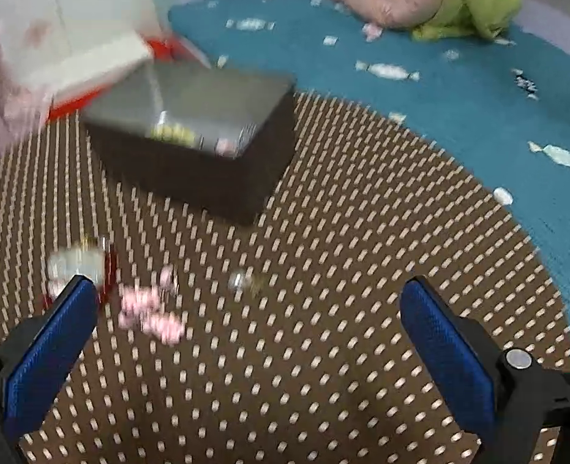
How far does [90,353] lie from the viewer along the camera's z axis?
8.05 inches

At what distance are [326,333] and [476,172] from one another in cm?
61.2

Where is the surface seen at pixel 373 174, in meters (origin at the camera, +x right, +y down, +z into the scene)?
(0.071, -0.044, 0.293)

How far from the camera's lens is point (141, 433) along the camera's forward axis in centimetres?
17.7

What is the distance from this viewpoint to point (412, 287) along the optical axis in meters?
0.108

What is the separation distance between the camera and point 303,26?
110.7 cm

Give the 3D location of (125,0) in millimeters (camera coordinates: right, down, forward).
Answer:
(-606, -873, 1155)

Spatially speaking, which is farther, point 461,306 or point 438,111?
point 438,111

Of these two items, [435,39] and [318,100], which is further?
[435,39]

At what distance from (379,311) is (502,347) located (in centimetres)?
8.5

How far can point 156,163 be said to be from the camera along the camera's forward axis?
9.78 inches

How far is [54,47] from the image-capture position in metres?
1.124

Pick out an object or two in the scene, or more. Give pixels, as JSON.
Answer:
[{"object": "yellow bead bracelet", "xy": [171, 132]}]

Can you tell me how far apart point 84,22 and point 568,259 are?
1638mm

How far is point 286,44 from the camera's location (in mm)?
1030

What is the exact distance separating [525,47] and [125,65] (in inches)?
55.93

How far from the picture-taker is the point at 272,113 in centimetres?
23.7

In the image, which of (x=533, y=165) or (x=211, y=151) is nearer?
(x=211, y=151)
